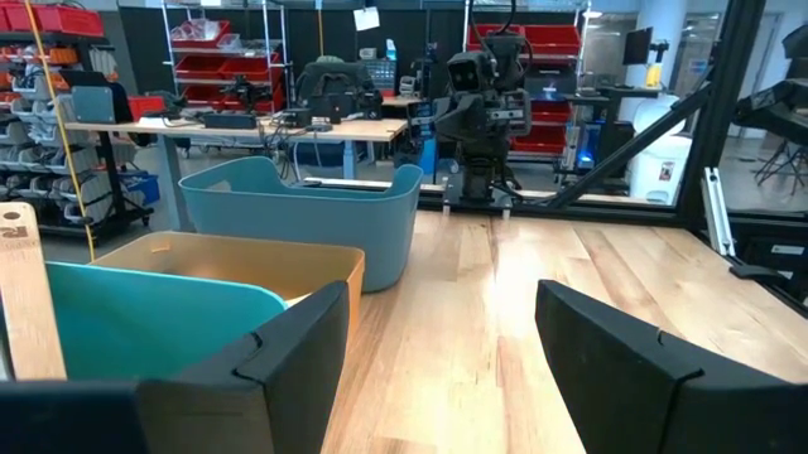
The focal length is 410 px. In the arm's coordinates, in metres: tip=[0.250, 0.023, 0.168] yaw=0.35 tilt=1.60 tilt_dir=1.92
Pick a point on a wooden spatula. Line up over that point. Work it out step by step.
Wooden spatula: pixel (34, 347)
Where the gripper would land: below the image
Offset right in the image ≈ -0.208 m
Offset up in the image ≈ 0.087 m
Image right, in the arm's axes = (cos(yaw), sin(yaw)) = (cos(0.35), sin(0.35)) = (0.939, 0.343)
Image up, in the arm's axes = (-sin(yaw), cos(yaw)) = (-0.343, 0.939)
Move = offset right · image right + offset up · image up = -0.208 · (0.939, 0.343) + 0.087 · (-0.343, 0.939) = (-0.225, 0.010) m
Target = tip + move = (0.250, 0.023) + (-0.225, 0.010) = (0.025, 0.033) m
Distance to move = √((-0.225)² + 0.010²) = 0.225 m
Lined up before the move (within 0.02 m)? 0.225 ≥ 0.02, so no
